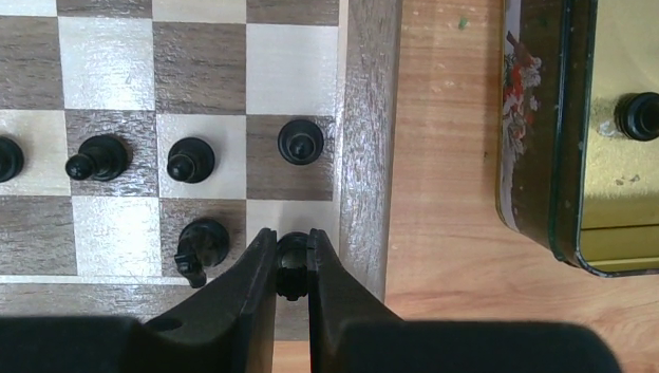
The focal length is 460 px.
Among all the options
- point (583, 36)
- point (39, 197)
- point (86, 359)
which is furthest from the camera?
point (39, 197)

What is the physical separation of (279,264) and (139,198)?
56mm

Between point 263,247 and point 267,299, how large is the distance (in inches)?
0.63

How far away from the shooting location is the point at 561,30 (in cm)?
14.0

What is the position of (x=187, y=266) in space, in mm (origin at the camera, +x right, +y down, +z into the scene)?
(-43, 24, 137)

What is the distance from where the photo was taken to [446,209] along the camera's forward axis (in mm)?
194

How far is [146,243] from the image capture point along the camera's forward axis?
16.1 centimetres

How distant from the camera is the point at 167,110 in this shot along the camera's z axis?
0.15 metres

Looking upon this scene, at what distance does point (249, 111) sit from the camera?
154mm

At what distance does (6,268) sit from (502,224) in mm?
195

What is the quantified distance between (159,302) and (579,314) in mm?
182

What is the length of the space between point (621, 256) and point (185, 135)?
160 mm

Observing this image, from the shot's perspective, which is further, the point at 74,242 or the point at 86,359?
the point at 74,242

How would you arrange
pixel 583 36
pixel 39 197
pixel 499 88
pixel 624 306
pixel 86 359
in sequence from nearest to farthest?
pixel 86 359, pixel 583 36, pixel 39 197, pixel 499 88, pixel 624 306

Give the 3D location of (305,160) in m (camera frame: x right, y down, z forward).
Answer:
(-0.008, -0.009, 0.152)

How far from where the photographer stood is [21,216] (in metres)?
0.15

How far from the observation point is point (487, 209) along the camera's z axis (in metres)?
0.20

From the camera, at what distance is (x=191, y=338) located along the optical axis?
63mm

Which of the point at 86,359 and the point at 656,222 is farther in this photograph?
the point at 656,222

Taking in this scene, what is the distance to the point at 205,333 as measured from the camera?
0.221ft

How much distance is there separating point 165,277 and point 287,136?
6.9 centimetres

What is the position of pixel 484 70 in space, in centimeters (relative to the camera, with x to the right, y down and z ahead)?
(6.2, -4.7, 18.5)

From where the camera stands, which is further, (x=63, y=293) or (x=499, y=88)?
(x=499, y=88)
